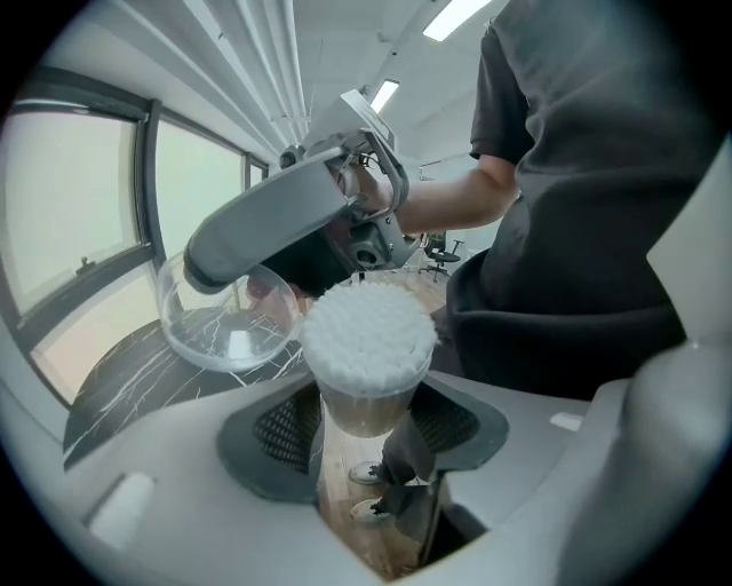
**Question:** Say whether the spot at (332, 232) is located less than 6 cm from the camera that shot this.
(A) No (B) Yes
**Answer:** A

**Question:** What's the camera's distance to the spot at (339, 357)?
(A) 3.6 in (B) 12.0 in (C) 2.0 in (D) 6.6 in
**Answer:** C

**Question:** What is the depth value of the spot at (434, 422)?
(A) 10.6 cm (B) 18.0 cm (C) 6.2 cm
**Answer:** C

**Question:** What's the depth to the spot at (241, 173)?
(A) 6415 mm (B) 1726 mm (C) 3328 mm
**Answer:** B

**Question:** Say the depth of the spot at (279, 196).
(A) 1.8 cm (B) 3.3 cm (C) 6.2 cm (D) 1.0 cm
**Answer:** C

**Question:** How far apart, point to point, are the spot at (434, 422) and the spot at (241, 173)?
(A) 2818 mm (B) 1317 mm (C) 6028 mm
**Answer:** A

